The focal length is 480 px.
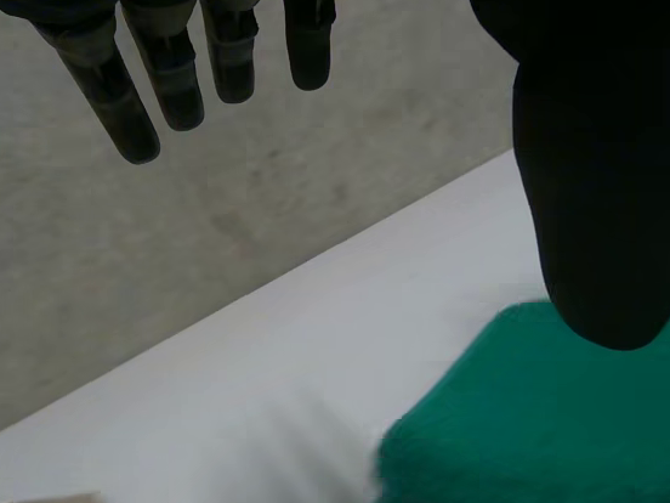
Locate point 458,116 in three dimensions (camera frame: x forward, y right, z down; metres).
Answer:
(0.846, 0.216, -0.237)

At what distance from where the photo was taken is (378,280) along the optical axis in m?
0.539

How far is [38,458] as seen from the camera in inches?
17.87

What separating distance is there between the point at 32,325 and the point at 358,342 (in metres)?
0.433

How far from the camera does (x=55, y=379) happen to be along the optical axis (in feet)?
1.964

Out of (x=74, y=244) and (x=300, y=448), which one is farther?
(x=74, y=244)

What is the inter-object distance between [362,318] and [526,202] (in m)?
0.273

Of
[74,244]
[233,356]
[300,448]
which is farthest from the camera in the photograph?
[74,244]

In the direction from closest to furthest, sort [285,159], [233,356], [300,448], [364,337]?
1. [300,448]
2. [364,337]
3. [233,356]
4. [285,159]

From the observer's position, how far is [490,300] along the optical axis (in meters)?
0.395

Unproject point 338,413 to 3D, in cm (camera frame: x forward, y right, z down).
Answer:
(32.9, 0.2, 11.4)

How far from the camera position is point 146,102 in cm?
61.8

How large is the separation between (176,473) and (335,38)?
24.94 inches

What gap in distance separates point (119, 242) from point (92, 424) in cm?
24.0

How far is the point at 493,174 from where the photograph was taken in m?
0.772

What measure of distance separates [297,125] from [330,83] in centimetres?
8.6

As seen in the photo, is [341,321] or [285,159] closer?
[341,321]

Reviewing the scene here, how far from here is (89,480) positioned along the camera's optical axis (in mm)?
374

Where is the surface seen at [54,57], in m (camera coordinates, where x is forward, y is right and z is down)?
(0.569, -0.338, -0.233)

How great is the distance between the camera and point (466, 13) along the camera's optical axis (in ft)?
2.732

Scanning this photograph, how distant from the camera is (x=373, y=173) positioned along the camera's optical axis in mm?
781

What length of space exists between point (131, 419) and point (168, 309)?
0.224 metres

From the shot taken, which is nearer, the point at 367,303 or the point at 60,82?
the point at 367,303
